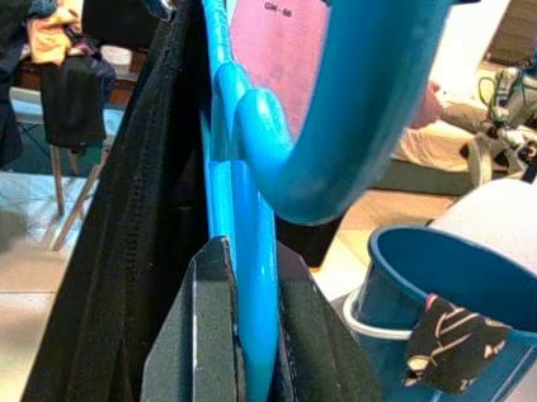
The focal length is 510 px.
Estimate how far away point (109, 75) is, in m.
1.28
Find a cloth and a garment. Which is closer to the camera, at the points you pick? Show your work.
Cloth: pixel (456, 341), depth ≈ 57.7 cm
Garment: pixel (75, 89), depth ≈ 125.0 cm
Comparison: 57.7 < 125.0
Answer: cloth
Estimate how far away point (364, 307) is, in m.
0.71
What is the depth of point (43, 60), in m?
1.21
